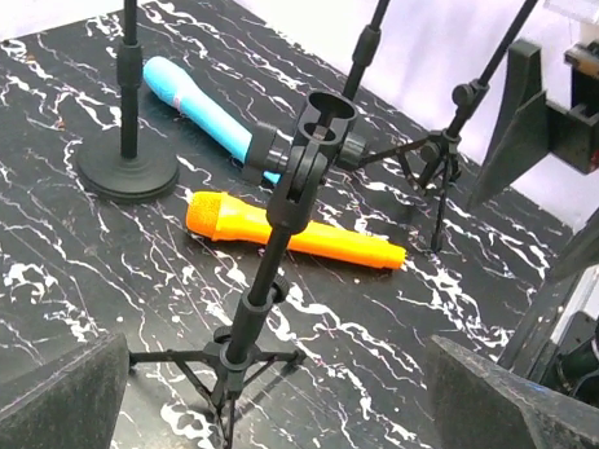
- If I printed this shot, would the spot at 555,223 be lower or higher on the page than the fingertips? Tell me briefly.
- In the shot, the spot at 555,223 appears higher than the fingertips.
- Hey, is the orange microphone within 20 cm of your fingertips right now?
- Nope
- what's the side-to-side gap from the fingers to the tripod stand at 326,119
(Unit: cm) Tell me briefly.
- About 2.3 cm right.
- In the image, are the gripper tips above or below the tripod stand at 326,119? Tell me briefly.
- In the image, the gripper tips are below the tripod stand at 326,119.
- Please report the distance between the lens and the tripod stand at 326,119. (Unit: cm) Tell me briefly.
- 23.8 cm from the camera.
